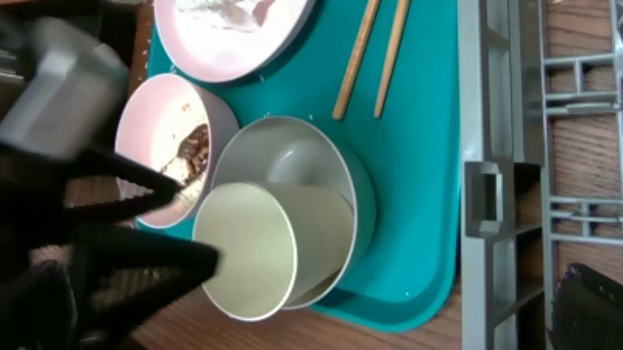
Between the plate near [216, 53] and the image centre, which has the smaller pixel x-coordinate, the object or the centre?
The object
For a grab at the centre of this view, which way would the grab be too far relative to the plate near [216, 53], right or left?
Right
